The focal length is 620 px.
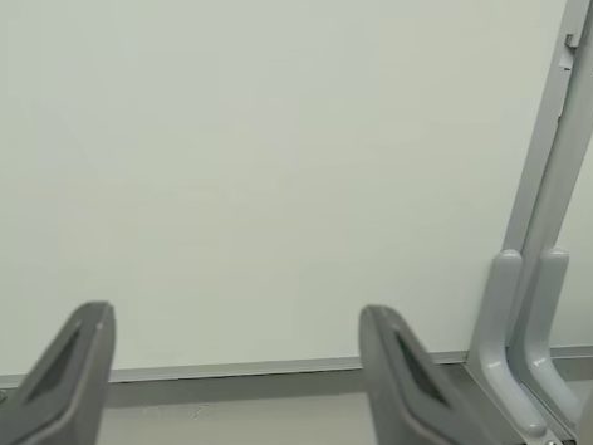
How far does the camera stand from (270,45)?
0.70 metres

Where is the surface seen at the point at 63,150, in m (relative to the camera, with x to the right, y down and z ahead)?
(-0.261, -0.082, 0.688)

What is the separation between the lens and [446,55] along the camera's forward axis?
2.475 ft

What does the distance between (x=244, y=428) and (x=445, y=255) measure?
0.36 metres

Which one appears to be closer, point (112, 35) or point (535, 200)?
point (112, 35)

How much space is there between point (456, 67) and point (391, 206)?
0.17 m

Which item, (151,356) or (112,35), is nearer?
(112,35)

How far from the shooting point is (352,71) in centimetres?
73.6

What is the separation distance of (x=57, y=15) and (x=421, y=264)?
53.2 cm

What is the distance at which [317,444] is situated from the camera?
833 mm

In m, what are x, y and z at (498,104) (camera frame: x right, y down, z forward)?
(0.235, -0.134, 0.791)

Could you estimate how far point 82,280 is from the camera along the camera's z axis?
747mm

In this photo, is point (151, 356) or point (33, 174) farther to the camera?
point (151, 356)

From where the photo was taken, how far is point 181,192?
0.74 m

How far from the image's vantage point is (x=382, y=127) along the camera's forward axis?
76.8 cm

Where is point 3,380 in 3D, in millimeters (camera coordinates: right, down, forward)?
(-397, 210, 773)

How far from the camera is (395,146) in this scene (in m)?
0.78

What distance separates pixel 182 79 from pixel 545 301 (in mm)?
582

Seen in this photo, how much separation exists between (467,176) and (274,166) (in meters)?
0.25

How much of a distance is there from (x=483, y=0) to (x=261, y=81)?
0.25 meters

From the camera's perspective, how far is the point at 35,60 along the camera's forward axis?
0.65 m
